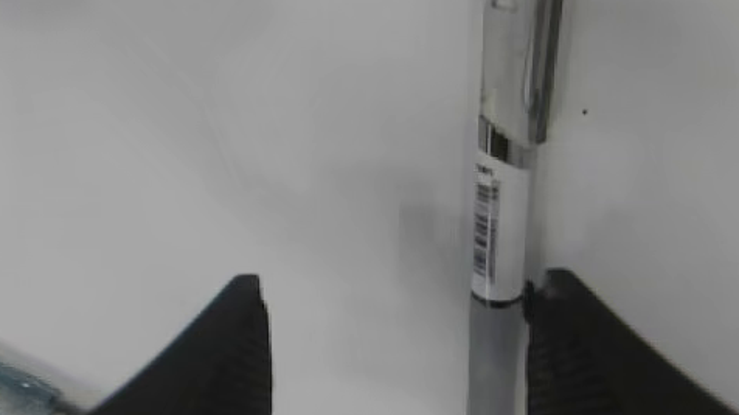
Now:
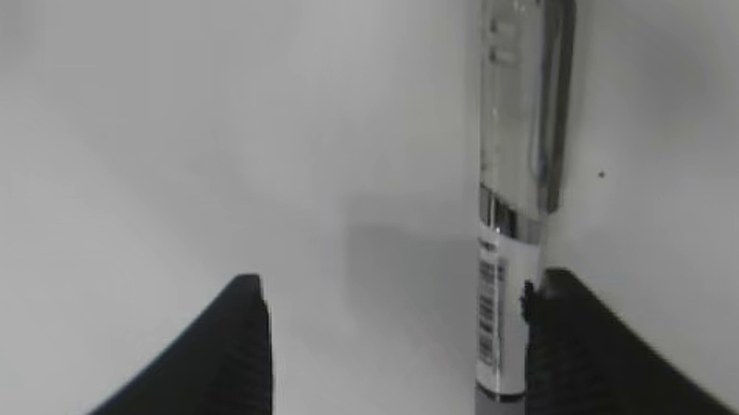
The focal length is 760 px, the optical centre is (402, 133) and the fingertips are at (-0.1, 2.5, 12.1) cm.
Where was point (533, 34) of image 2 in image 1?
out of view
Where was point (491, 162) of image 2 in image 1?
[489, 95]
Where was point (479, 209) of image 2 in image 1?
[478, 138]
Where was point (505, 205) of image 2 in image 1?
[500, 134]
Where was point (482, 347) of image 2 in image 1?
[476, 261]
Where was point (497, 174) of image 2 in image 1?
[494, 107]
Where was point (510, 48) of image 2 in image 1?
out of view
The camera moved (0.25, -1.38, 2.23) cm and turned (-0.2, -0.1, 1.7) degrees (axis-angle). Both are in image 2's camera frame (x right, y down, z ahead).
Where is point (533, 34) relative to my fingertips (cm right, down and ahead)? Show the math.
Same point in image 1: out of view, so can't triangulate
Estimated depth ≈ 12.7 cm
Right of the camera = (x − centre x) × depth ÷ focal length = (533 − 402) × 12.7 ÷ 760 = 2.2 cm
Down from the camera = (y − centre y) × depth ÷ focal length = (34 − 133) × 12.7 ÷ 760 = -1.7 cm
Offset = (right, down, depth) − fingertips = (2.2, -1.7, 12.7) − (-0.1, 2.5, 12.1) = (2.3, -4.2, 0.6) cm
Would closing now pinch that exact spot? no
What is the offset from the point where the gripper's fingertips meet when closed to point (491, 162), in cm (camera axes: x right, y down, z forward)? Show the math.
Same point in image 1: (489, 95)
Lens distortion: small
Without the rotation = (489, 95) rotated by (0.2, 0.1, -1.7) degrees = (489, 90)
Shift in y = 90 − 162 = -72 px
Pixels from centre = 90 − 133 = -43 px
Depth = (focal length × move down − pixels from centre × move ahead) ÷ shift = (760 × (-1.38) − (-43) × 2.23) ÷ (-72) = (-1048.8 − (-95.89)) ÷ (-72) = -952.91 ÷ (-72) = 13.2 cm
Right of the camera = (x − centre x) × depth ÷ focal length = (491 − 402) × 13.2 ÷ 760 = 1.5 cm
Down from the camera = (y − centre y) × depth ÷ focal length = (162 − 133) × 13.2 ÷ 760 = 0.5 cm
Offset = (right, down, depth) − fingertips = (1.5, 0.5, 13.2) − (-0.1, 2.5, 12.1) = (1.6, -2.0, 1.1) cm
Would closing now pinch that exact spot? no
